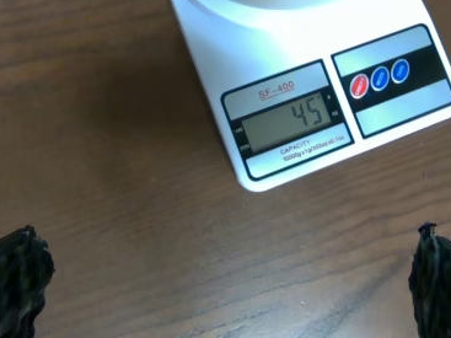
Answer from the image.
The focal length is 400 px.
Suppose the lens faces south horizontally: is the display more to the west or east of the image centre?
west
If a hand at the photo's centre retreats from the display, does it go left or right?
left
